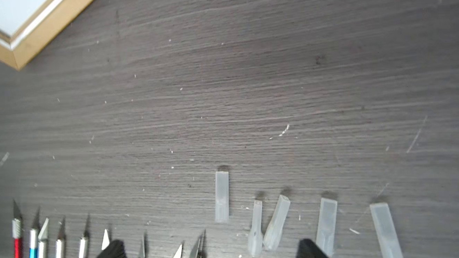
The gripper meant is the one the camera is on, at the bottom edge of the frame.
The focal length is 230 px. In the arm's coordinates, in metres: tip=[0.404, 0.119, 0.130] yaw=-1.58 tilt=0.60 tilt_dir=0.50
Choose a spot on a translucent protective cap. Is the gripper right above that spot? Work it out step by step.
Translucent protective cap: pixel (274, 229)
Spot straight below the gripper: (260, 186)
Offset right in the image: about 0.013 m
Offset up in the image: about -0.033 m
Image right, in the arm's axes = (cos(yaw), sin(yaw)) = (cos(-1.58), sin(-1.58)) = (-0.009, -1.000)
Image up, in the arm's axes = (-sin(yaw), cos(yaw)) = (1.000, -0.009)
Move = offset right * image right + offset up * image up = 0.013 * (-0.009, -1.000) + (-0.033) * (1.000, -0.009) = (-0.033, -0.013) m
Goal = tip + move = (0.404, 0.119) + (-0.033, -0.013) = (0.371, 0.106) m
Distance to move = sqrt((-0.033)^2 + (-0.013)^2) = 0.035 m
Lined up (within 0.02 m)? 0.035 >= 0.02, so no
